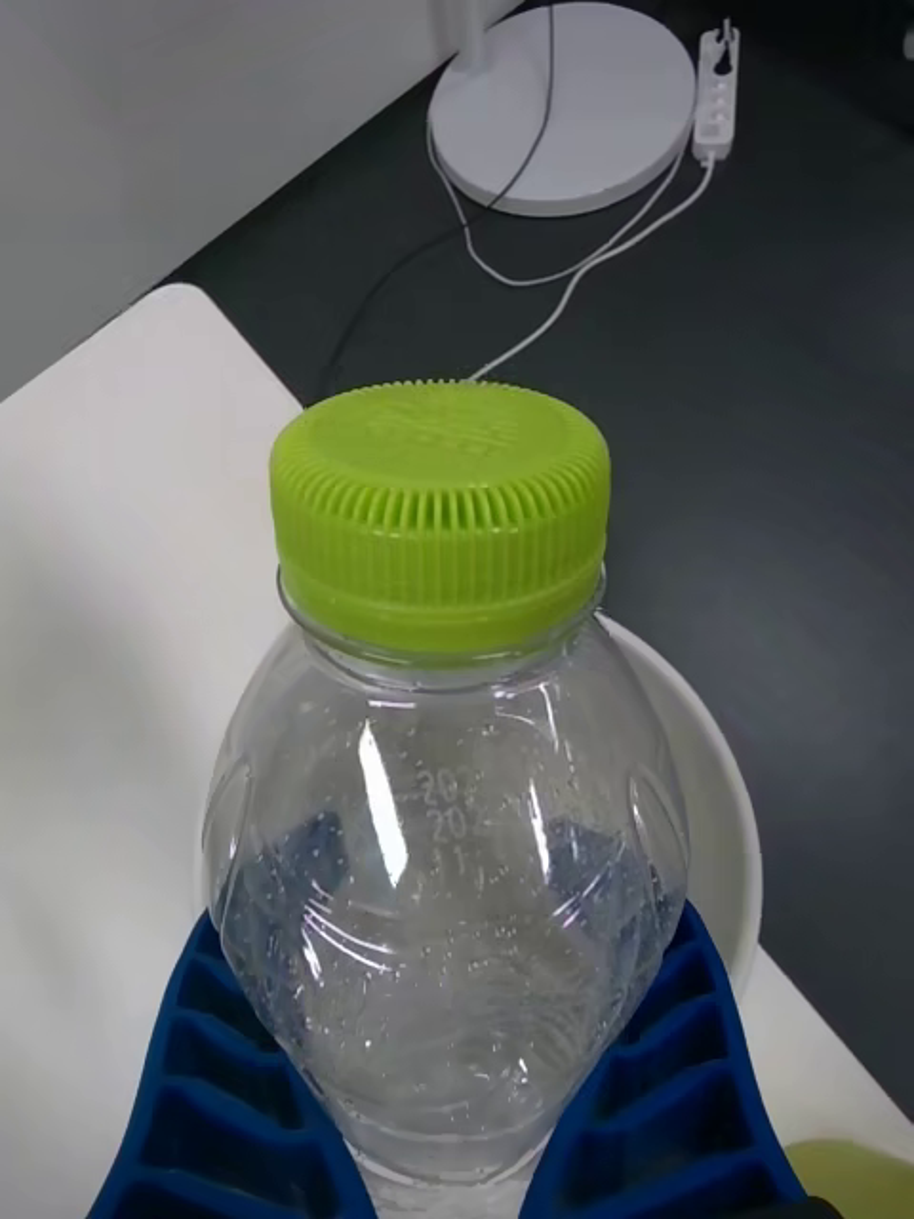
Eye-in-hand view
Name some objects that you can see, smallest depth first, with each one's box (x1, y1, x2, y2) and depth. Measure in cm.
1. white power strip: [691, 21, 741, 162]; 158.8 cm
2. white round stand base: [428, 2, 695, 217]; 159.7 cm

